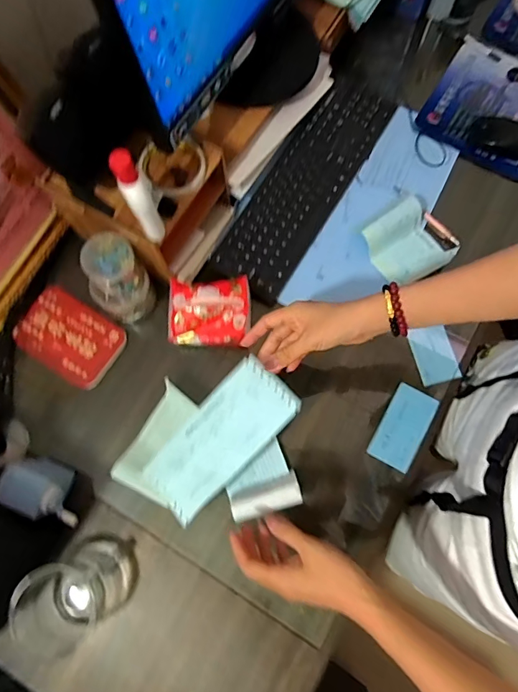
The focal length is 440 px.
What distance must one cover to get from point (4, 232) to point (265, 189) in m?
0.403

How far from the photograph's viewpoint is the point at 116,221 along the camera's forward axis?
0.593 m

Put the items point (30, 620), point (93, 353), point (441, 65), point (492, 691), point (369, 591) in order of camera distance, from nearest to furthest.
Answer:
point (492, 691), point (369, 591), point (30, 620), point (93, 353), point (441, 65)

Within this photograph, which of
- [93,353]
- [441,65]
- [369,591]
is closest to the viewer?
[369,591]

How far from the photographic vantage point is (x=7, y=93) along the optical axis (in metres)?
0.546

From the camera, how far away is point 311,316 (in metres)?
0.491

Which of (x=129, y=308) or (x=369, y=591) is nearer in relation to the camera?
(x=369, y=591)

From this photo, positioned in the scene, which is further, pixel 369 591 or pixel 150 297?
pixel 150 297

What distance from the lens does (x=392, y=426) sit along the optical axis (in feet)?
2.119

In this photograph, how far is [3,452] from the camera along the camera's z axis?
647 millimetres

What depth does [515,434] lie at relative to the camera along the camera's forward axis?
1.378 ft

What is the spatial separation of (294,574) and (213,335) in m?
0.328

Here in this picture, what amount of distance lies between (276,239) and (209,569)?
500 mm

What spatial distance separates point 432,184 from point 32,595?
0.855m

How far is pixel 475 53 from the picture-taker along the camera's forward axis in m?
0.823

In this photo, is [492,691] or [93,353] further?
[93,353]

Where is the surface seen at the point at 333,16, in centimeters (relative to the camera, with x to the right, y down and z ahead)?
(12.3, -54.4, 72.2)

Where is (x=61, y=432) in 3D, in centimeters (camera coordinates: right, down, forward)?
(-29.1, 12.7, 64.2)

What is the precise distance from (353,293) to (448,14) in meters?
0.604

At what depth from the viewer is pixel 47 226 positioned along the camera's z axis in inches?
27.27

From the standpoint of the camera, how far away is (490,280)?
0.419 m

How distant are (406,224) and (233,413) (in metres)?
0.415

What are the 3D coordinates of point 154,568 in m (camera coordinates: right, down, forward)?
(-0.144, 0.308, 0.604)
